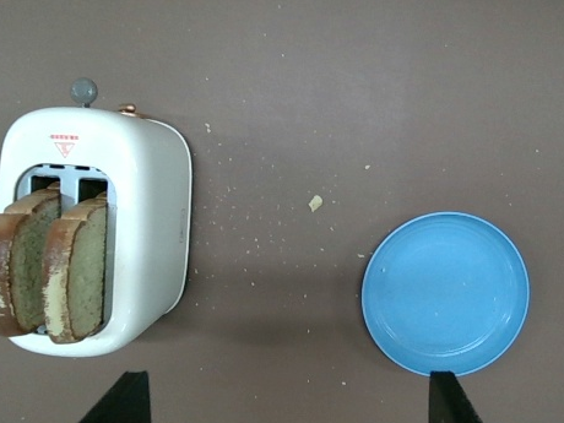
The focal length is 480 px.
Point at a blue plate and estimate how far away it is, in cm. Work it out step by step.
Location: (445, 282)
Edges: (362, 293), (529, 293)
Size in pixels = 529 - 362 = 167 px
Real size ≈ 19.7 cm
Depth = focal length · real size / size in pixels = 480 · 19.7 / 167 = 56.6 cm
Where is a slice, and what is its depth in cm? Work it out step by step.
Location: (15, 238)
Edges: (5, 334), (26, 196)
Size in pixels = √((26 - 5)² + (334 - 196)²) = 140 px
Real size ≈ 10.7 cm
Depth = focal length · real size / size in pixels = 480 · 10.7 / 140 = 36.7 cm
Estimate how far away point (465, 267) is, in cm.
57.0
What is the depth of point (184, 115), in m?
0.562
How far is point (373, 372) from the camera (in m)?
0.584
